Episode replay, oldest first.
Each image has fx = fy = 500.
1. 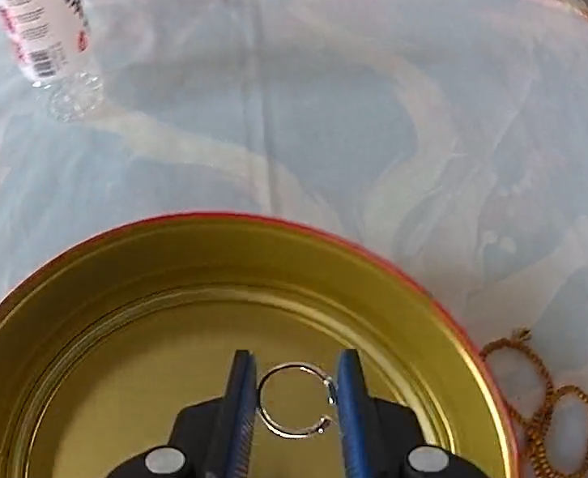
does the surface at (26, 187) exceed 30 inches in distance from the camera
Nope
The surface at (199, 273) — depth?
About 11.6 inches
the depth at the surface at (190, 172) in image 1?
About 14.3 inches
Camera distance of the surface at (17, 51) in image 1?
About 12.3 inches
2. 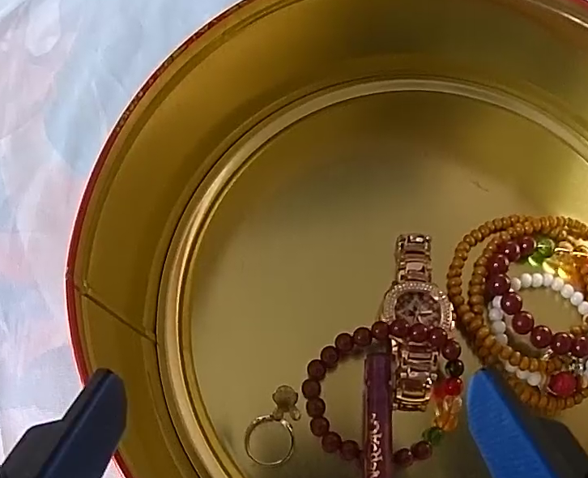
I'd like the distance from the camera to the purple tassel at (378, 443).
About 6.8 inches
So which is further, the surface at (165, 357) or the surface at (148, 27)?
The surface at (148, 27)
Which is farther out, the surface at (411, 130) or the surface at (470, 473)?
The surface at (411, 130)
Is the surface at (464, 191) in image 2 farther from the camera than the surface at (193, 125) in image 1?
Nope
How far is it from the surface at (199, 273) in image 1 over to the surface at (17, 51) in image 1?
About 8.7 inches
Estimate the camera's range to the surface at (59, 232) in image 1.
About 12.9 inches
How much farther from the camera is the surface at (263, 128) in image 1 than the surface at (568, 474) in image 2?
12.8 inches
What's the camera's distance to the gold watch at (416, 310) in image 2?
About 7.8 inches
